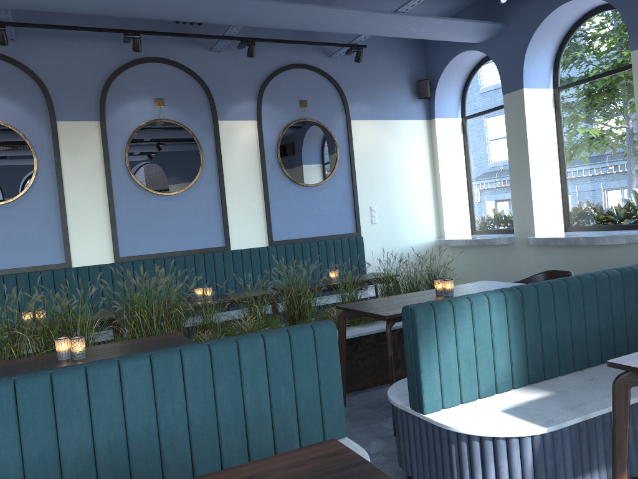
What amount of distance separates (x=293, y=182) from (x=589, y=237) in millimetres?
3385

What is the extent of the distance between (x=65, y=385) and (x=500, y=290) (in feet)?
6.64

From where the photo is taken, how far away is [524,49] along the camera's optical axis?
6.19 m

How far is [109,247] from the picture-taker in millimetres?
5956

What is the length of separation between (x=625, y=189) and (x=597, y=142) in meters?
0.62

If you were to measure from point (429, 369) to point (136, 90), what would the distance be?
16.1 feet

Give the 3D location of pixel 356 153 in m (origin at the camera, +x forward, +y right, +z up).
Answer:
(7.29, 0.49, 1.13)

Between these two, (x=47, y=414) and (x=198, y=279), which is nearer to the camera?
(x=47, y=414)

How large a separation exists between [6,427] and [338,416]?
1.23 m

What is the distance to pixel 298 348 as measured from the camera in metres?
2.26

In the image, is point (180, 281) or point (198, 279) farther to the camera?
point (180, 281)

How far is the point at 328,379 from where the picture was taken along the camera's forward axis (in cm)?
232

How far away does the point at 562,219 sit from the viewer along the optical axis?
6.51m

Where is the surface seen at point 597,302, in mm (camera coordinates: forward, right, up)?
(3052, 1536, -346)

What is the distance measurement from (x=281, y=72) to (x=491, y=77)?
9.25ft

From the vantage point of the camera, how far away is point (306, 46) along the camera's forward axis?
7.00 metres

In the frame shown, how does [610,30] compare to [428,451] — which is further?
[610,30]

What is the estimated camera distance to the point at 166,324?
431cm

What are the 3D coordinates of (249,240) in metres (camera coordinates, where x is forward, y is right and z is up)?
(6.64, -0.83, -0.01)

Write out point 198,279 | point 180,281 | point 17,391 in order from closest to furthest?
point 17,391, point 198,279, point 180,281

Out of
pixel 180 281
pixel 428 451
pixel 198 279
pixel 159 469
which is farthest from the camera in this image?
pixel 180 281

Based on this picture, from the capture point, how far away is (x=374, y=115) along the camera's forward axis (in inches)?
292

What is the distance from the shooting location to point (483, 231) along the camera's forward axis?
7758 millimetres
